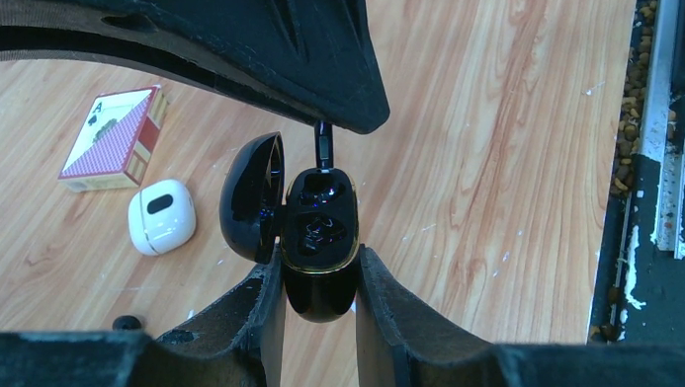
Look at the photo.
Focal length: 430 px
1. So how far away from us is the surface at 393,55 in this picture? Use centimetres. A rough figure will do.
34
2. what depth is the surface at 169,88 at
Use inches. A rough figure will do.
15
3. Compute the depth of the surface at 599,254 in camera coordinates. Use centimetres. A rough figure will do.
22
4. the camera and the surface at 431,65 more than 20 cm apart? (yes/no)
Yes.
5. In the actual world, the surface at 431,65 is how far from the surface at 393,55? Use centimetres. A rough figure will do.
3
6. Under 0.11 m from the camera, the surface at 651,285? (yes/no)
No.
